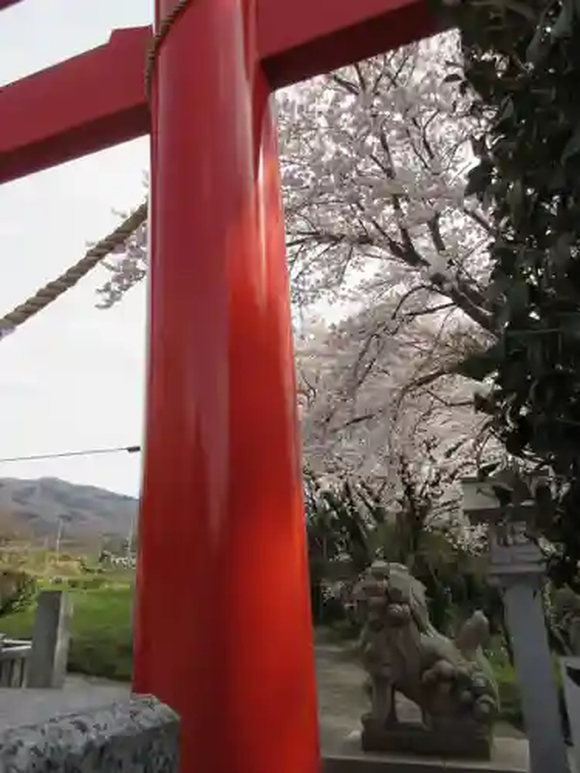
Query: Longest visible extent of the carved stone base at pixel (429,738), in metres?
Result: 0.599 m
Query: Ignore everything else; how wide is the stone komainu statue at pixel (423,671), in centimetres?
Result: 70.6 cm
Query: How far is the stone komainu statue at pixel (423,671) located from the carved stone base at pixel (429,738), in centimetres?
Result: 29.6 cm
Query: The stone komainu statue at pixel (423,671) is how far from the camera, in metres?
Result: 4.740 m
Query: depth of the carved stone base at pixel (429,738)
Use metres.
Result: 4.648 m
